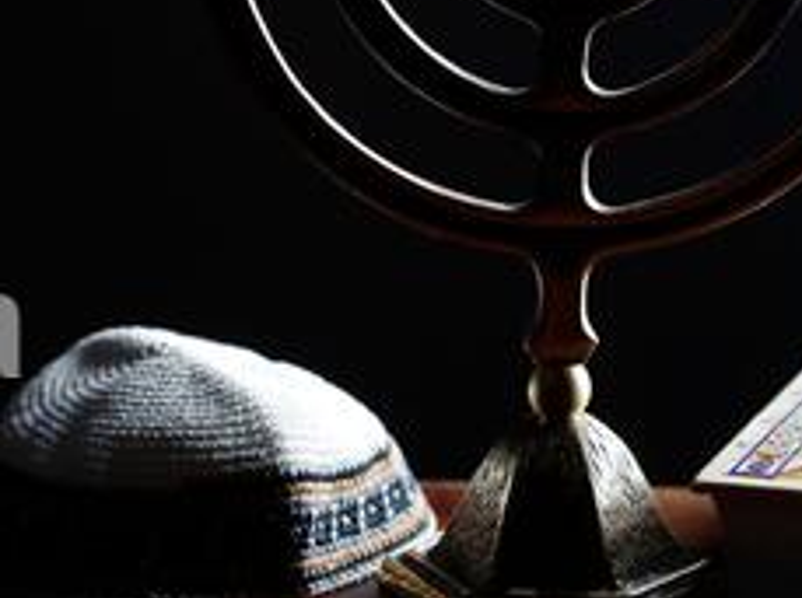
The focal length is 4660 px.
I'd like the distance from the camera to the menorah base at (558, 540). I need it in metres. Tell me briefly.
Somewhere near 1.48m.

